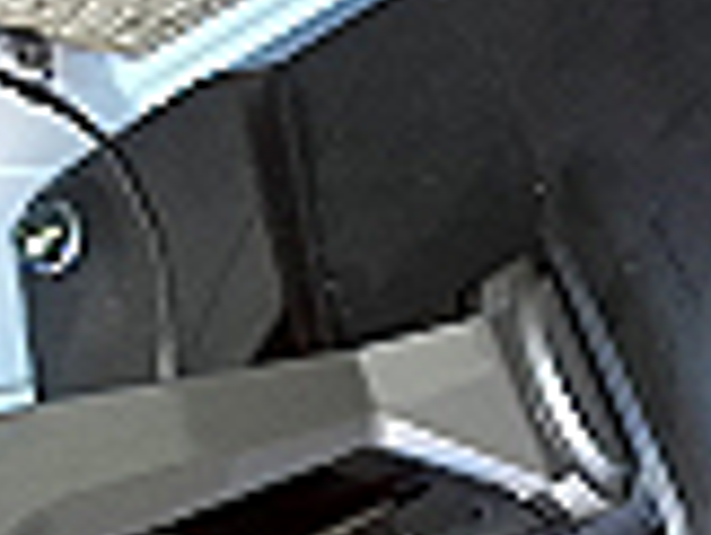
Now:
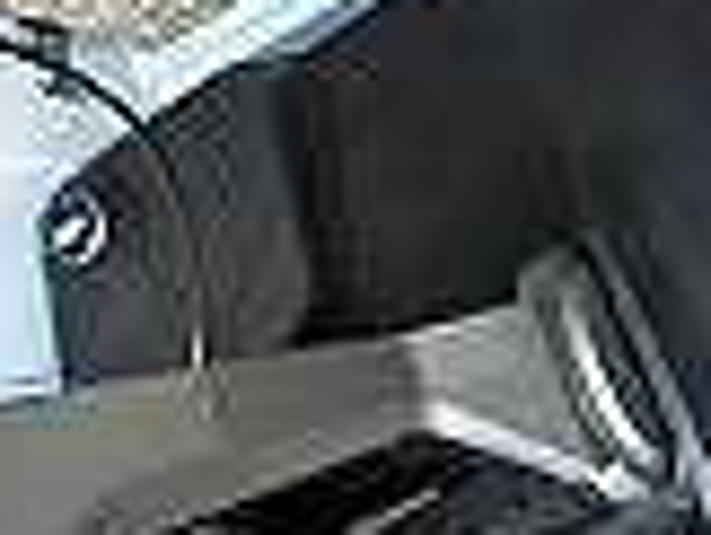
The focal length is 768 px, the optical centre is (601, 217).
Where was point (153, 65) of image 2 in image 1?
[134, 74]
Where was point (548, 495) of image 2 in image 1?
[504, 509]
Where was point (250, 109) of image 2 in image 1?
[225, 118]
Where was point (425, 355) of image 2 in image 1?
[374, 372]
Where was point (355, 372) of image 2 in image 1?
[301, 386]
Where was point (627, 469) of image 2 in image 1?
[582, 478]
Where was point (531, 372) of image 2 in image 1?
[486, 387]
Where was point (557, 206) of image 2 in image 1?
[526, 218]
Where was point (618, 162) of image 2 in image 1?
[586, 176]
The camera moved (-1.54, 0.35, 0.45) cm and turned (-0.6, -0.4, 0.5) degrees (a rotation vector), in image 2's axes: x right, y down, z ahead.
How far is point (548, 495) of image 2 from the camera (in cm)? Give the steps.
Same point in image 1: (504, 509)
Lens distortion: small
Without the rotation = (504, 509) rotated by (0.6, 0.4, -0.5) degrees = (512, 500)
Shift in x = 512 − 548 = -36 px
Pixels from centre = 512 − 601 = -89 px
Depth = (focal length × move right − pixels from centre × move ahead) ÷ shift = (768 × (-1.54) − (-89) × 0.45) ÷ (-36) = (-1182.72 − (-40.05)) ÷ (-36) = -1142.67 ÷ (-36) = 31.7 cm
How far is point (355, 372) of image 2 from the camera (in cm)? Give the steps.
Same point in image 1: (301, 386)
Lens distortion: small
Without the rotation = (301, 386) rotated by (0.6, 0.4, -0.5) degrees = (309, 380)
Shift in x = 309 − 355 = -46 px
Pixels from centre = 309 − 601 = -292 px
Depth = (focal length × move right − pixels from centre × move ahead) ÷ shift = (768 × (-1.54) − (-292) × 0.45) ÷ (-46) = (-1182.72 − (-131.4)) ÷ (-46) = -1051.32 ÷ (-46) = 22.9 cm
